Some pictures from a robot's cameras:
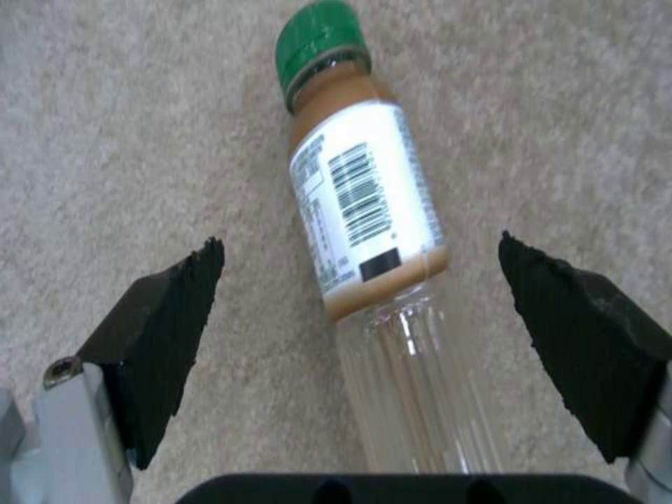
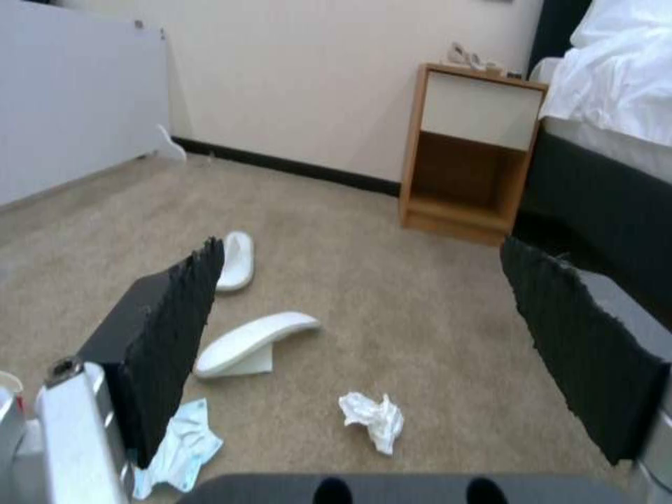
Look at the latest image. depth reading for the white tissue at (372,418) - 21.6 in
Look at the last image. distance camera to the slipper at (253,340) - 24.6 in
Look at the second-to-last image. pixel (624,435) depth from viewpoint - 3.0 in
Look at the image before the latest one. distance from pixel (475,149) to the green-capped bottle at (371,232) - 3.6 in
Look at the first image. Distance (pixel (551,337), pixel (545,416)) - 3.4 in
